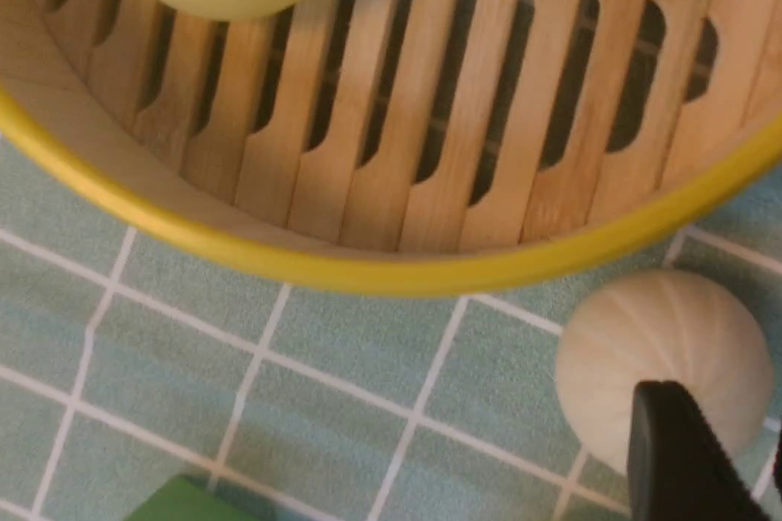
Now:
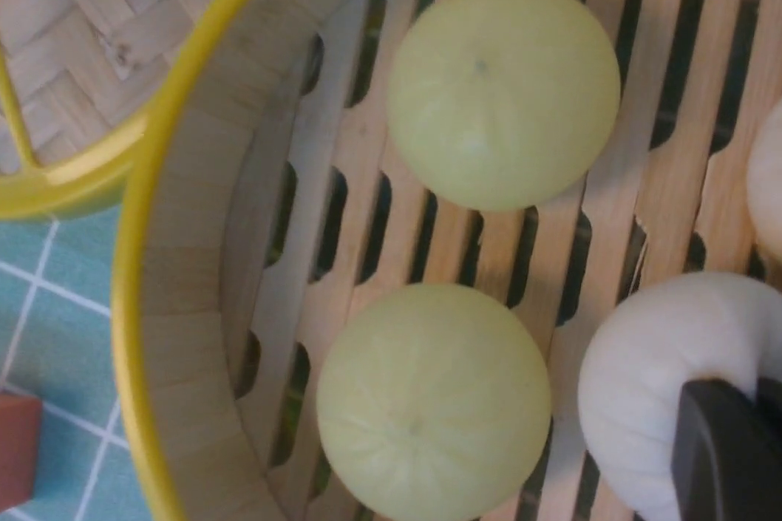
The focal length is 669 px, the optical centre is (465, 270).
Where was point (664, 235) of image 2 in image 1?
out of view
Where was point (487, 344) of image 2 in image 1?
out of view
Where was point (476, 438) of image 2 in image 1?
out of view
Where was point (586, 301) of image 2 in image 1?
out of view
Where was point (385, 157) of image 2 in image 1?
out of view
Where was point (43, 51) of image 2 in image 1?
out of view
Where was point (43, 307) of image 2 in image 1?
out of view
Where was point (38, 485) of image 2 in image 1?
out of view
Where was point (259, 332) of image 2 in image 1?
out of view
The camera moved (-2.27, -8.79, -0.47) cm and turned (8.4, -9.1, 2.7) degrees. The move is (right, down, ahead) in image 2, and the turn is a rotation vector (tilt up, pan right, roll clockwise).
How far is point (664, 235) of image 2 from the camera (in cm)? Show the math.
Match in image 1: out of view, so can't triangulate
Depth ≈ 16.5 cm
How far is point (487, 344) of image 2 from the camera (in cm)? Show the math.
Match in image 1: out of view, so can't triangulate
Depth ≈ 14.1 cm
